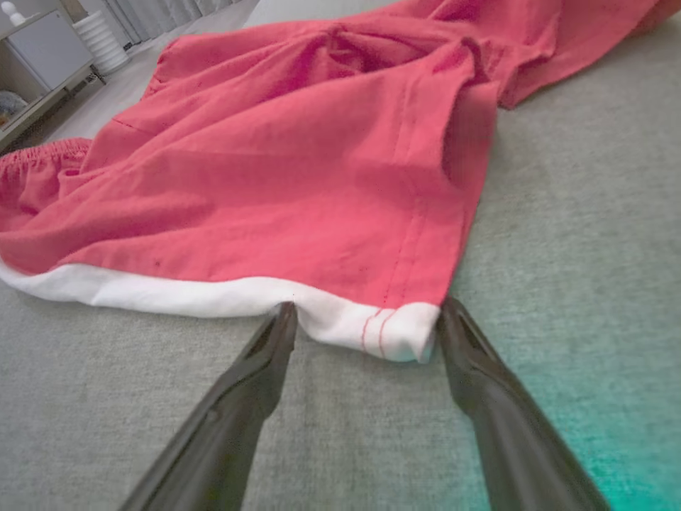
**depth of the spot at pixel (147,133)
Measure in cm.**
Approx. 21.3 cm

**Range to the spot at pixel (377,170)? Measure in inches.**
Approx. 4.9 in

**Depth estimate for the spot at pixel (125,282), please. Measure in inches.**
Approx. 5.7 in

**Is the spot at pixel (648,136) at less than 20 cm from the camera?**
Yes

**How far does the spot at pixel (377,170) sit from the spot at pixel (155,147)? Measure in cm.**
Approx. 11.5 cm

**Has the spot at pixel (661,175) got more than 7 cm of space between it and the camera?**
Yes

